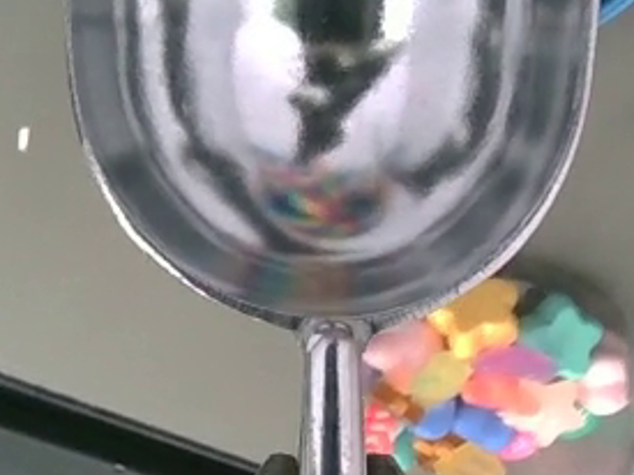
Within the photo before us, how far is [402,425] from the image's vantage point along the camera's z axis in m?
0.232

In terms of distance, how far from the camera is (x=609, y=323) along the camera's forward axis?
9.53 inches

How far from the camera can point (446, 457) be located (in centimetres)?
26.3

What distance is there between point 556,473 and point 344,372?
0.161 m

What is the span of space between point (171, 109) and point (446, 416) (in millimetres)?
162

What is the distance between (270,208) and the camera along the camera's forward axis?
11.4cm

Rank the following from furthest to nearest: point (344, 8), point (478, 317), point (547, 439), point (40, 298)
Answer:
1. point (40, 298)
2. point (547, 439)
3. point (478, 317)
4. point (344, 8)

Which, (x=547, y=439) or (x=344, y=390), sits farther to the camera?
(x=547, y=439)

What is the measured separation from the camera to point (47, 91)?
8.46 inches

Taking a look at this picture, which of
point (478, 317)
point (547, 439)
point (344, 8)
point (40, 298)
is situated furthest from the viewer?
point (40, 298)

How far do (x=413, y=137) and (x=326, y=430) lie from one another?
1.47 inches

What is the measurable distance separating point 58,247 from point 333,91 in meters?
0.169

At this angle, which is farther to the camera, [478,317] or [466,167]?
[478,317]

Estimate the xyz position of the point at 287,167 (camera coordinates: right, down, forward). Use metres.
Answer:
(-0.004, -0.008, 0.112)

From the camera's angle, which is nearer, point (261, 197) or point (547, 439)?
point (261, 197)

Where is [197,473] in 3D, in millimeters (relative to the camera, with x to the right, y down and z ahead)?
(-49, 96, 363)

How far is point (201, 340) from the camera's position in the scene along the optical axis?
11.17 inches

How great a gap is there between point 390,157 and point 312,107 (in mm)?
11

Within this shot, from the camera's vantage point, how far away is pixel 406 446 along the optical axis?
26.4cm

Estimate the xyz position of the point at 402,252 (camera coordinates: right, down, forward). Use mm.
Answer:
(11, 2, 115)

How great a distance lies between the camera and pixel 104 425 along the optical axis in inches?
13.53

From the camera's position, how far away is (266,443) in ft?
1.087

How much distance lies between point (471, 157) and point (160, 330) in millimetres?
188
